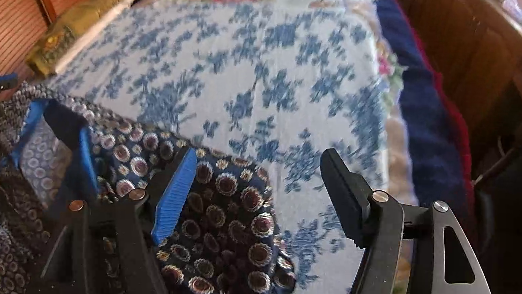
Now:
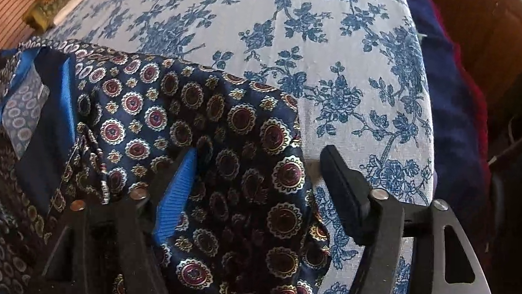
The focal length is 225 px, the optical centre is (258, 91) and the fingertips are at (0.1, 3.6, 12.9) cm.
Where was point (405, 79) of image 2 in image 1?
[364, 139]
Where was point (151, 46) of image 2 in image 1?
[151, 112]
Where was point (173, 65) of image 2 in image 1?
[169, 137]
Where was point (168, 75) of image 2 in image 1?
[165, 145]
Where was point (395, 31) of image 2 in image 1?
[359, 92]
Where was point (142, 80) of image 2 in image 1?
[145, 147]
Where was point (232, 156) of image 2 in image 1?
[219, 210]
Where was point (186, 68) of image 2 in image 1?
[179, 140]
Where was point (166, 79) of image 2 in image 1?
[164, 147]
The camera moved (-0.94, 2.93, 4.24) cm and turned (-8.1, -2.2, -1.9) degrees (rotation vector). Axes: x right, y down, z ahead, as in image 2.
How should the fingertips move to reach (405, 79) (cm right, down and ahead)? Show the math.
Same point in image 1: (364, 139)
Lens distortion: too large to triangulate
Estimated depth: about 14.5 cm
Right of the camera: about 11.2 cm
Down from the camera: about -1.0 cm
Offset = (right, down, depth) - fingertips = (11.2, -1.0, 14.5) - (0.1, 3.6, 12.9) = (11.1, -4.6, 1.6) cm
If I closed now, would that point be between the fingertips? no
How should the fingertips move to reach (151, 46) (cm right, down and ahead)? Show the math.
Same point in image 1: (151, 112)
Lens distortion: too large to triangulate
Estimated depth: about 19.7 cm
Right of the camera: about -10.4 cm
Down from the camera: about -4.4 cm
Offset = (right, down, depth) - fingertips = (-10.4, -4.4, 19.7) - (0.1, 3.6, 12.9) = (-10.5, -8.0, 6.8) cm
If I closed now, would that point be between the fingertips? no
